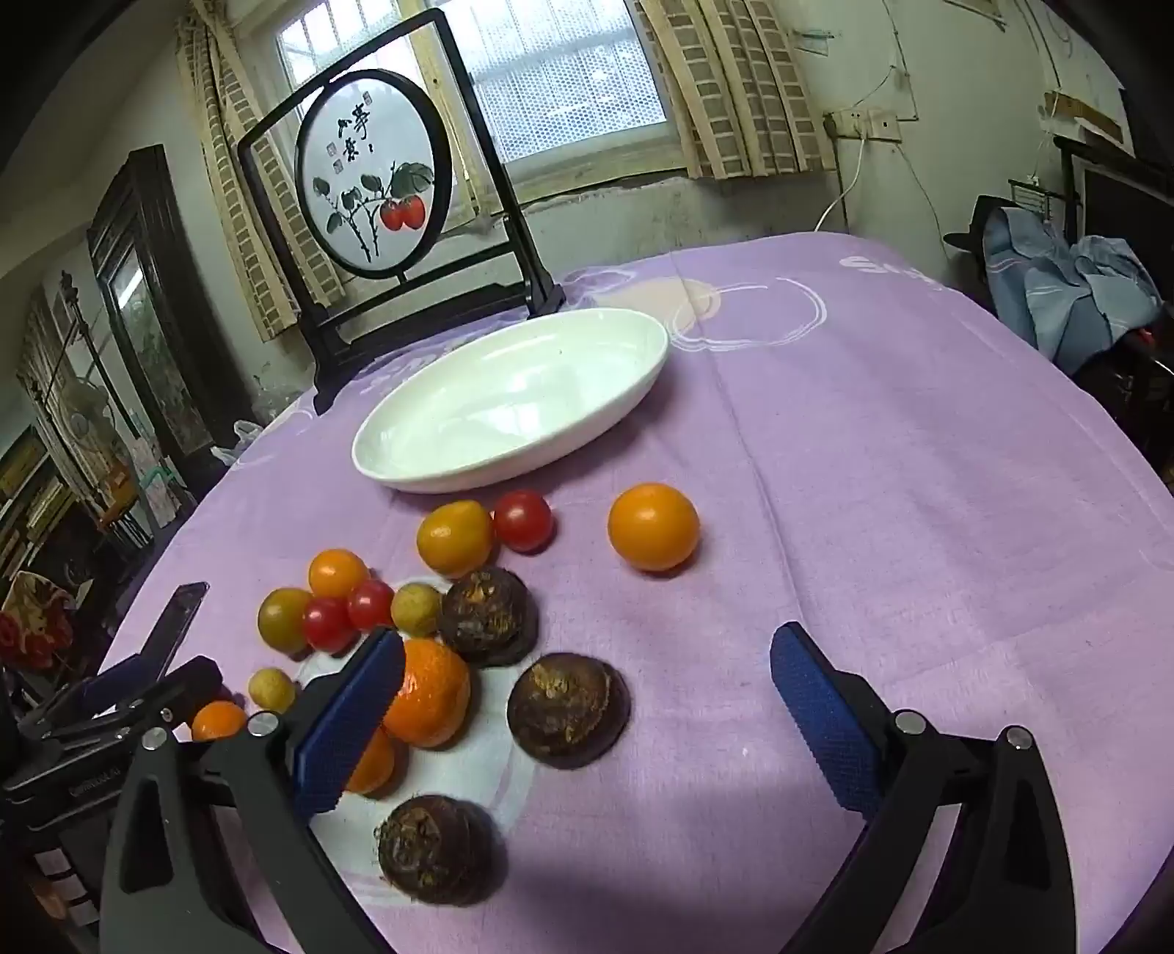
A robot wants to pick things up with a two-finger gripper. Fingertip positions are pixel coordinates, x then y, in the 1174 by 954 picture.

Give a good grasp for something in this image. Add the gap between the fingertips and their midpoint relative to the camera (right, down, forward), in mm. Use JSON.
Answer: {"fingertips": [[581, 584], [731, 510]], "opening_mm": 74, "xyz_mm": [30, 20, 194]}

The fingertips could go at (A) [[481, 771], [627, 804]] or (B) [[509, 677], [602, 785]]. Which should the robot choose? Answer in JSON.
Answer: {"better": "B", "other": "slips"}

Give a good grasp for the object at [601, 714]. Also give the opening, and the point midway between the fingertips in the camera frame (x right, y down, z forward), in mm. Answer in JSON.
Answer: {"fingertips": [[503, 769], [637, 654]], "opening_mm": 65, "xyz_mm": [-6, 75, 147]}

